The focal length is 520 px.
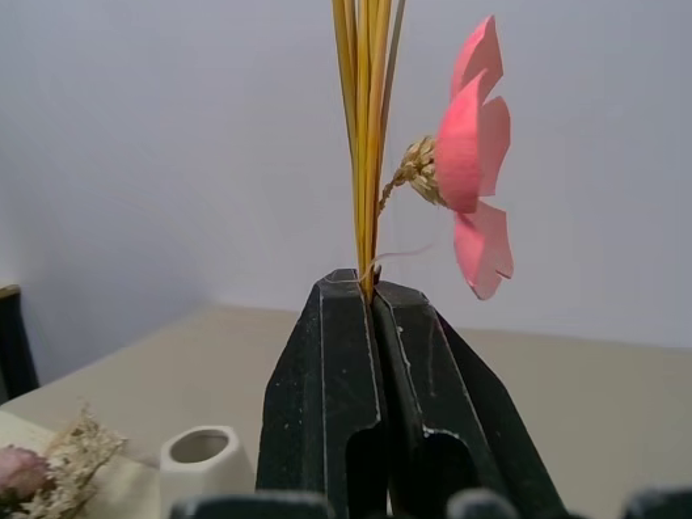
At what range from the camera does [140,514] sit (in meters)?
0.423

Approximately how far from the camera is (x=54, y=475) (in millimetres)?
365

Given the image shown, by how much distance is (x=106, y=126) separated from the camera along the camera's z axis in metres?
0.867

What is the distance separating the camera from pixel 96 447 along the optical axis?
408mm

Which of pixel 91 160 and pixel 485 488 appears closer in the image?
pixel 485 488

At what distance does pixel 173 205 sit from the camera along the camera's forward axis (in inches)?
33.90

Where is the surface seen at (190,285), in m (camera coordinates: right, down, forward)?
(-0.273, 0.045, 0.899)

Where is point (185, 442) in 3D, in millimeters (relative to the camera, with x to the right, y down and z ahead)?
(-86, 98, 274)

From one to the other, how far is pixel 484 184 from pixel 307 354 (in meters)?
0.037

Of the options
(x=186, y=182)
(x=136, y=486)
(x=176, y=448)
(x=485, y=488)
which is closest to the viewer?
(x=485, y=488)

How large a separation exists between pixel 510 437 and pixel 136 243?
0.950 m

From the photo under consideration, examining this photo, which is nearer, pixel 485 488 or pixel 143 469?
pixel 485 488

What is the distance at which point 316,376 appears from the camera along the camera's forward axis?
6.5 cm

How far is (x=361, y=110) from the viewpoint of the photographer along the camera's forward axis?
88 millimetres

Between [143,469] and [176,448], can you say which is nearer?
[176,448]

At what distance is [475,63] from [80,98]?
96.3 centimetres

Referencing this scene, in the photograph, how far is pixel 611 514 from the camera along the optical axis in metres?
0.381

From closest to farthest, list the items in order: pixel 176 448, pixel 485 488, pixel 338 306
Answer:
pixel 485 488, pixel 338 306, pixel 176 448

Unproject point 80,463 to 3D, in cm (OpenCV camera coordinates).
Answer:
(-20.1, 15.5, 38.5)

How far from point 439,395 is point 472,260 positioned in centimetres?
2.4

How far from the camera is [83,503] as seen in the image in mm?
395

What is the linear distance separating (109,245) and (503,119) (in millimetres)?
993

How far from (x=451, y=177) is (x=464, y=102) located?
0.012m
